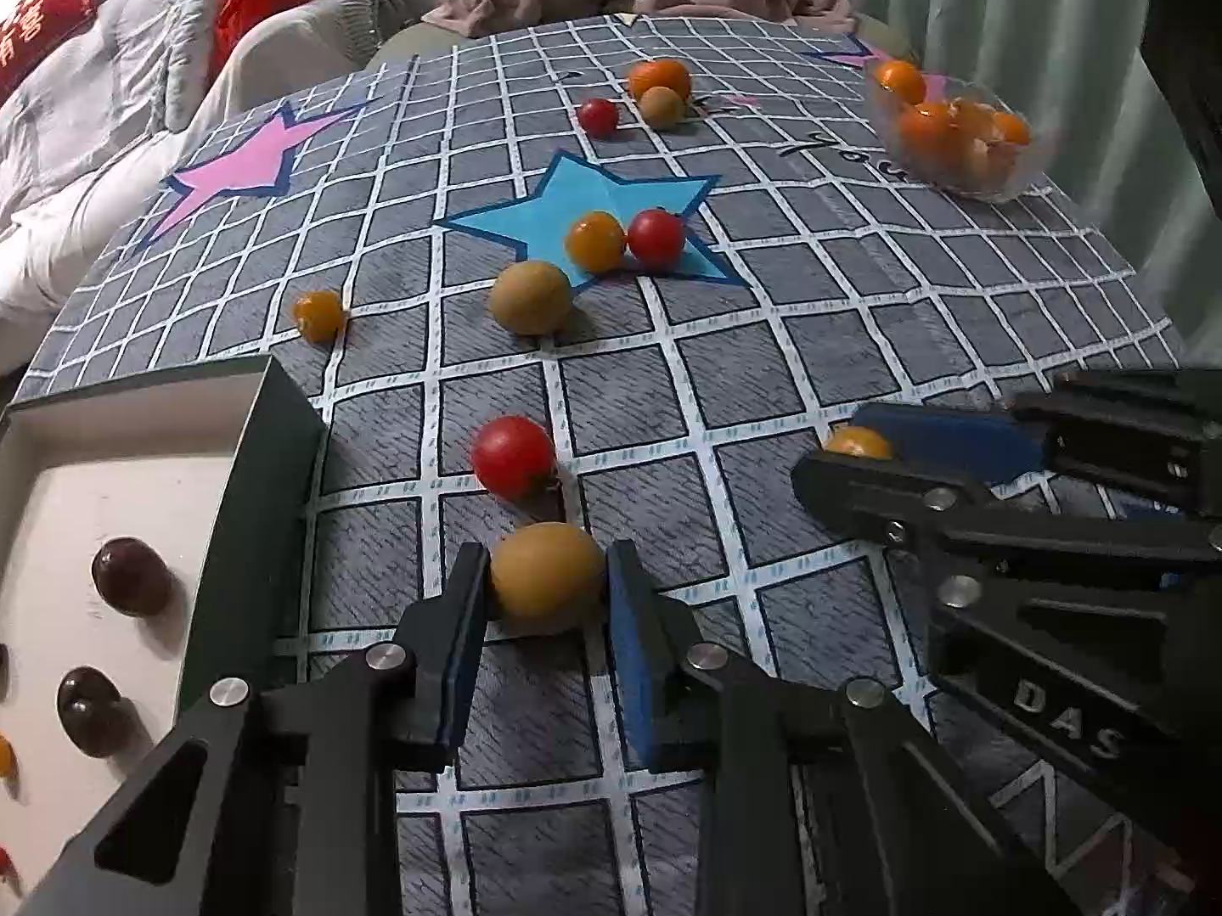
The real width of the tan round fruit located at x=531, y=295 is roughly 27 millimetres.
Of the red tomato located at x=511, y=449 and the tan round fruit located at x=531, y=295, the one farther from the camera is the tan round fruit.
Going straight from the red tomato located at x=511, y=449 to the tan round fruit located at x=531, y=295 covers 56 millimetres.
